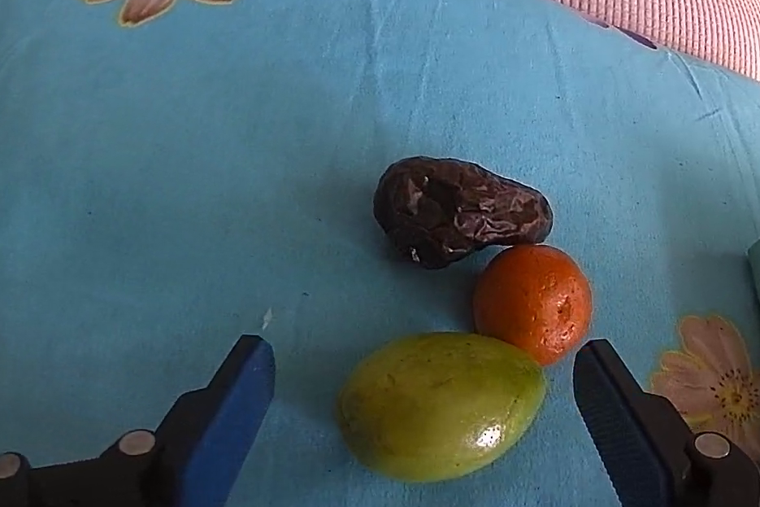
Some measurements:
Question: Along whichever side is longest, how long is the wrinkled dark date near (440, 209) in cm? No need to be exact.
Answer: 5

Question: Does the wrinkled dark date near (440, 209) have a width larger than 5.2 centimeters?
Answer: No.

